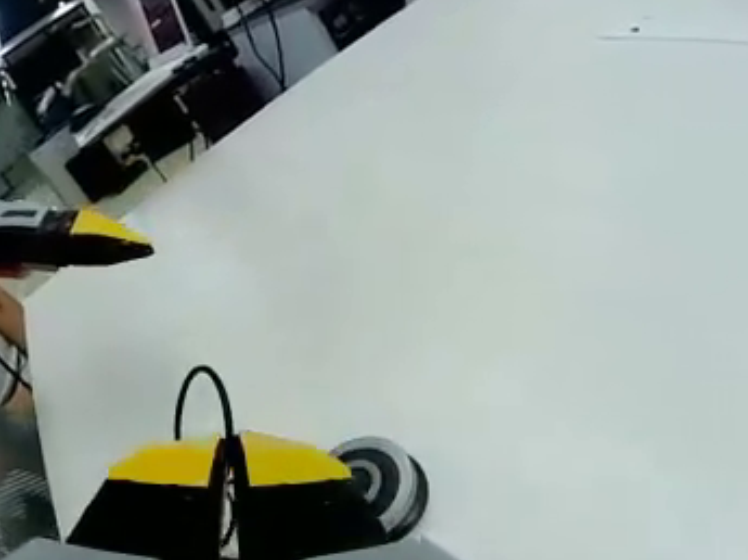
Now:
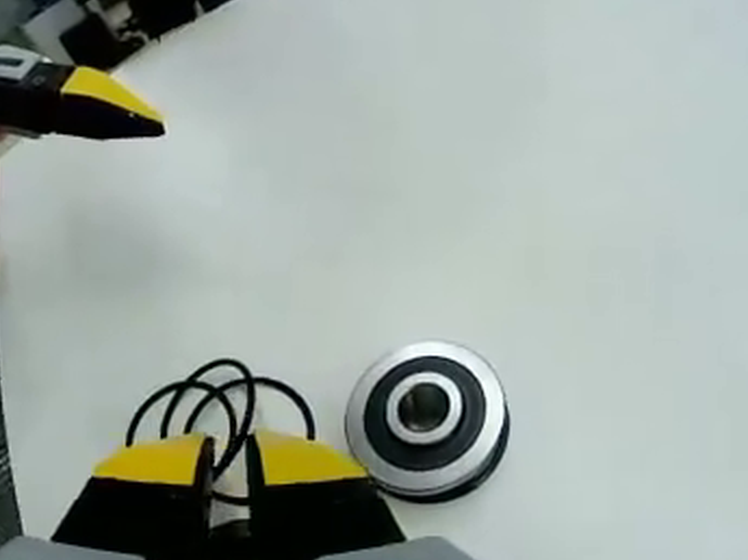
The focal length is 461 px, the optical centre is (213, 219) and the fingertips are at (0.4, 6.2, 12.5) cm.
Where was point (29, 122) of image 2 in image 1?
[48, 258]
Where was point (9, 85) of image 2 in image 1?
[28, 232]
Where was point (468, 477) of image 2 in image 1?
[393, 527]
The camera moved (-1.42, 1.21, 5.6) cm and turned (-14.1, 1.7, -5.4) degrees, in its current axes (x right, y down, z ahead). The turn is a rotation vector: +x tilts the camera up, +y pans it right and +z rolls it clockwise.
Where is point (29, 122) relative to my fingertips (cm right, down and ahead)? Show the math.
In image 1: (48, 258)
Lens distortion: too large to triangulate
Estimated depth: about 19.5 cm
Right of the camera: about -8.4 cm
Down from the camera: about -4.4 cm
From the fingertips = (right, down, depth) - fingertips = (-8.4, -4.4, 19.5) - (0.4, 6.2, 12.5) = (-8.8, -10.6, 7.0) cm
Between the fingers? no
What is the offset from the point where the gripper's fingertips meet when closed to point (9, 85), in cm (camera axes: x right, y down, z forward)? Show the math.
In image 1: (28, 232)
Lens distortion: too large to triangulate
Estimated depth: about 18.6 cm
Right of the camera: about -9.1 cm
Down from the camera: about -6.0 cm
From the fingertips = (right, down, depth) - fingertips = (-9.1, -6.0, 18.6) - (0.4, 6.2, 12.5) = (-9.5, -12.2, 6.1) cm
Between the fingers? no
